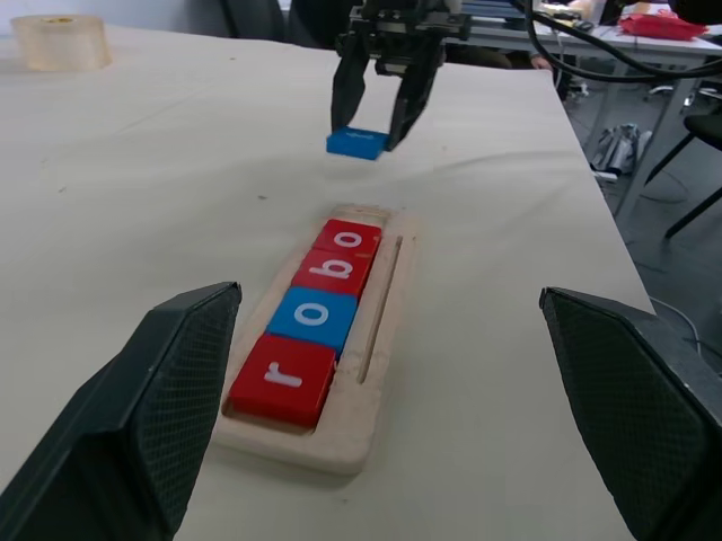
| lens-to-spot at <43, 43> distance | 47.0 cm |
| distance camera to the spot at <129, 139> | 34.1 cm |
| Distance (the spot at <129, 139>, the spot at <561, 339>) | 35.2 cm |
